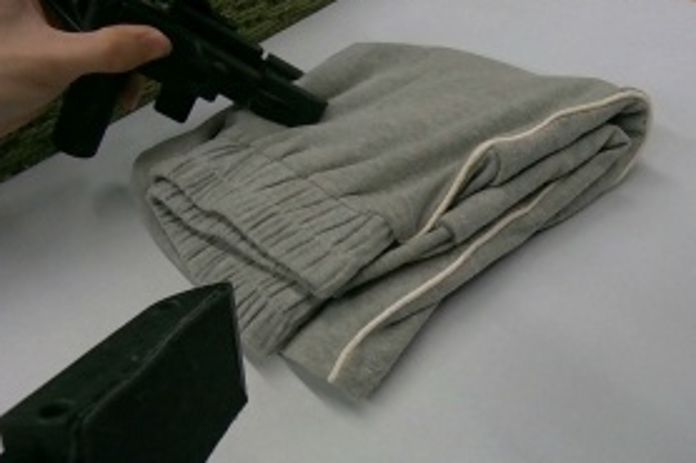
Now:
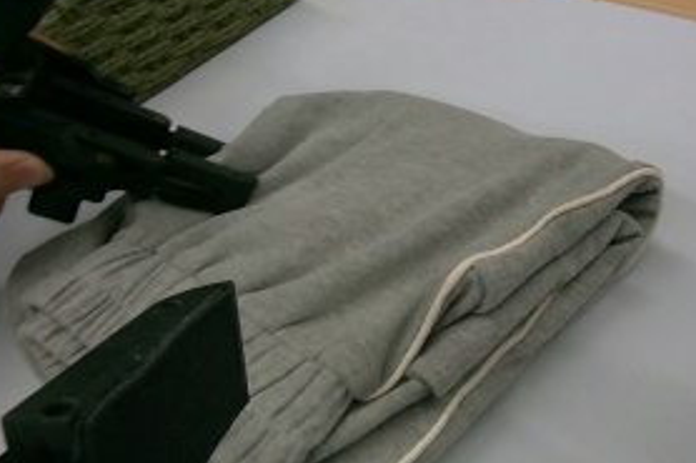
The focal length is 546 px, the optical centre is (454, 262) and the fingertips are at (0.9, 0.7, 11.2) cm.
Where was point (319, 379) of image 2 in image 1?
[371, 221]
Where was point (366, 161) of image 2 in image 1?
[419, 93]
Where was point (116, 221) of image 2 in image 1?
[219, 126]
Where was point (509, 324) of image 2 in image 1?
[517, 194]
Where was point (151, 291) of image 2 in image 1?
[245, 171]
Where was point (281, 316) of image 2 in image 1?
[345, 187]
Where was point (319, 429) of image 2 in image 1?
[368, 253]
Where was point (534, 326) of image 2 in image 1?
[537, 205]
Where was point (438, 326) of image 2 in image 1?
[462, 192]
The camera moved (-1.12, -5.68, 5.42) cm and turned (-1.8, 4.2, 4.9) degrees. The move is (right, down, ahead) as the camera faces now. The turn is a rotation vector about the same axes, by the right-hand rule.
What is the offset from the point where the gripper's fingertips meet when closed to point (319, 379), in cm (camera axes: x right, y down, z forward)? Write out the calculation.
Match in image 1: (371, 221)
Lens distortion: small
Corrected for the turn = (371, 221) rotated by (1.8, -4.2, -4.9) degrees = (325, 212)
Shift in y = 212 − 379 = -167 px
Pixels from centre = 212 − 262 = -50 px
Depth = (focal length × move down − pixels from centre × move ahead) ÷ shift = (546 × (-5.68) − (-50) × 5.42) ÷ (-167) = (-3101.28 − (-271)) ÷ (-167) = -2830.28 ÷ (-167) = 16.9 cm
Right of the camera = (x − centre x) × depth ÷ focal length = (319 − 454) × 16.9 ÷ 546 = -4.2 cm
Down from the camera = (y − centre y) × depth ÷ focal length = (379 − 262) × 16.9 ÷ 546 = 3.6 cm
Offset = (right, down, depth) − fingertips = (-4.2, 3.6, 16.9) − (0.9, 0.7, 11.2) = (-5.1, 2.9, 5.7) cm
Between the fingers? no
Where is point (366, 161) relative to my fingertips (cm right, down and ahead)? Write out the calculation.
Match in image 1: (419, 93)
Lens distortion: small
Corrected for the turn = (419, 93) rotated by (1.8, -4.2, -4.9) degrees = (363, 78)
Shift in y = 78 − 161 = -83 px
Pixels from centre = 78 − 262 = -184 px
Depth = (focal length × move down − pixels from centre × move ahead) ÷ shift = (546 × (-5.68) − (-184) × 5.42) ÷ (-83) = (-3101.28 − (-997.28)) ÷ (-83) = -2104 ÷ (-83) = 25.3 cm
Right of the camera = (x − centre x) × depth ÷ focal length = (366 − 454) × 25.3 ÷ 546 = -4.1 cm
Down from the camera = (y − centre y) × depth ÷ focal length = (161 − 262) × 25.3 ÷ 546 = -4.7 cm
Offset = (right, down, depth) − fingertips = (-4.1, -4.7, 25.3) − (0.9, 0.7, 11.2) = (-5.0, -5.4, 14.1) cm
Between the fingers? no
